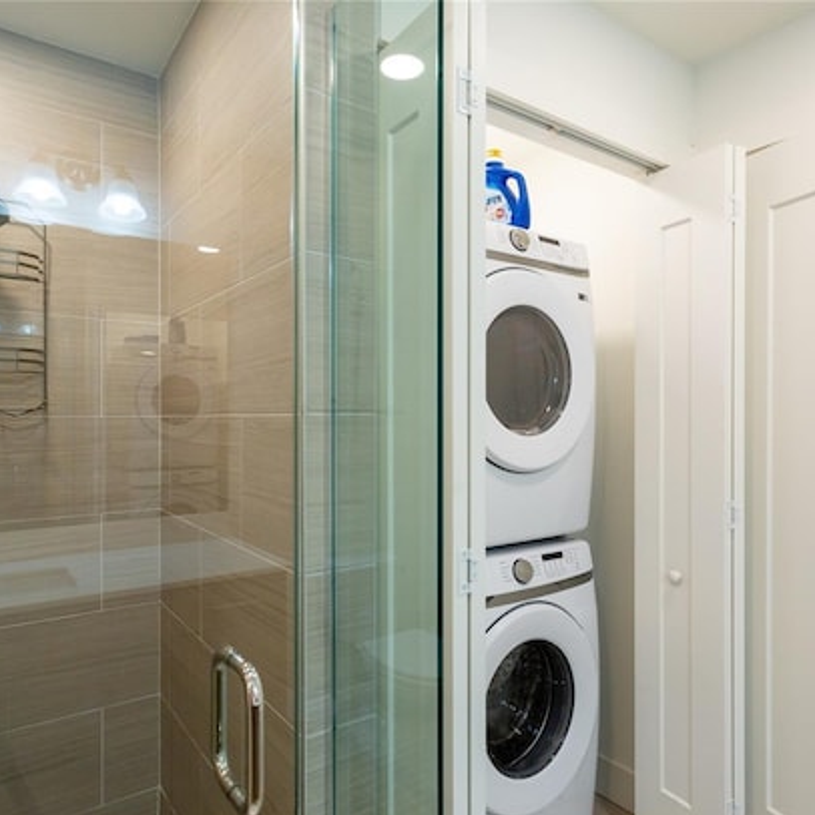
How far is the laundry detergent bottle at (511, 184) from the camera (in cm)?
155.2
